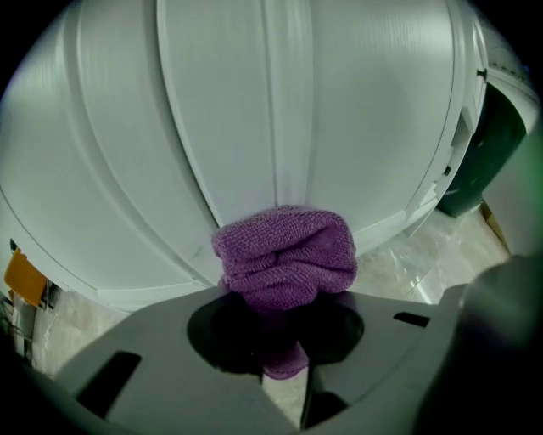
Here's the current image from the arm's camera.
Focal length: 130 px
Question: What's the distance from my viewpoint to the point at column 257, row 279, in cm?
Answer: Depth: 6.8cm.

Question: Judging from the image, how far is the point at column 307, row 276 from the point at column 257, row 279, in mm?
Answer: About 29mm apart.

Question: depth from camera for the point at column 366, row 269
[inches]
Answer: It's roughly 12.3in from the lens.

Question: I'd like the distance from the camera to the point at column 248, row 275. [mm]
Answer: 69mm from the camera.

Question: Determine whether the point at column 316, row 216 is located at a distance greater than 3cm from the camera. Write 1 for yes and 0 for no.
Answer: 1

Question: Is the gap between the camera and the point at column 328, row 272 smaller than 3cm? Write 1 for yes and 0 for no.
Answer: 0

